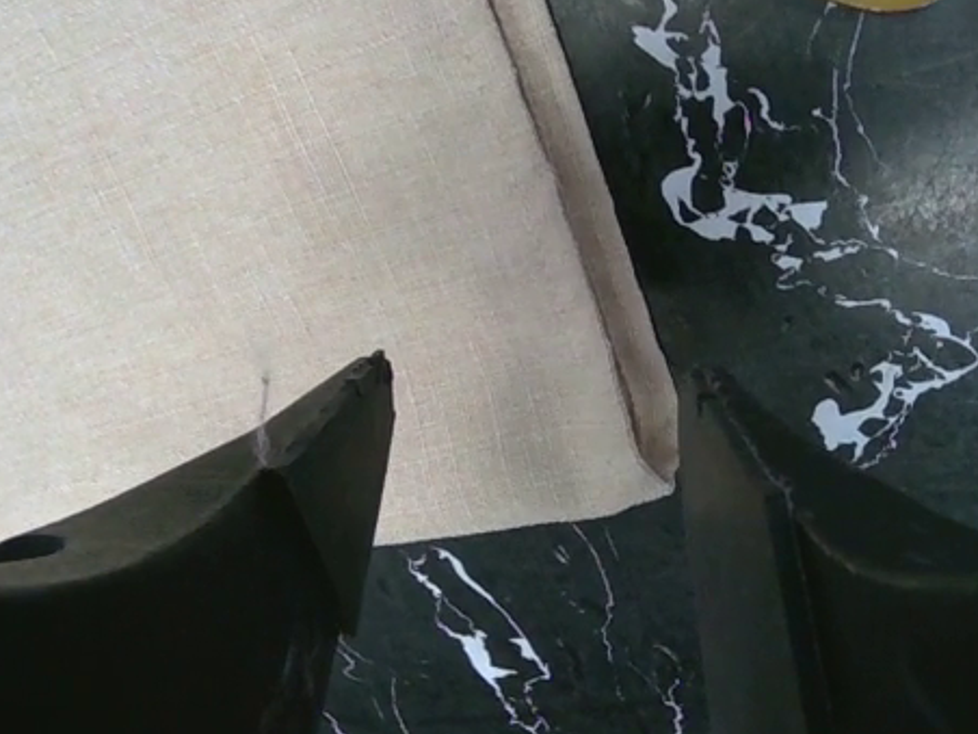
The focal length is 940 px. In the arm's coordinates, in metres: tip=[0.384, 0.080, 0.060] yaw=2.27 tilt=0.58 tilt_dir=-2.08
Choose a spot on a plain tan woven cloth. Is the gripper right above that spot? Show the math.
Plain tan woven cloth: pixel (126, 139)
Going straight down, the gripper lands at: (587, 282)
Gap right in the image ≈ -0.100 m
Gap up in the image ≈ 0.027 m
Image right, in the arm's axes = (cos(yaw), sin(yaw)) = (cos(2.27), sin(2.27)) = (-0.644, 0.765)
Image up, in the arm's axes = (-sin(yaw), cos(yaw)) = (-0.765, -0.644)
Move = gap right × image right + gap up × image up = -0.100 × (-0.644, 0.765) + 0.027 × (-0.765, -0.644) = (0.044, -0.094) m
Goal = tip + move = (0.384, 0.080) + (0.044, -0.094) = (0.428, -0.014) m
Distance to move = √(0.044² + (-0.094)²) = 0.104 m
Lined up (within 0.02 m)? 0.104 ≥ 0.02, so no
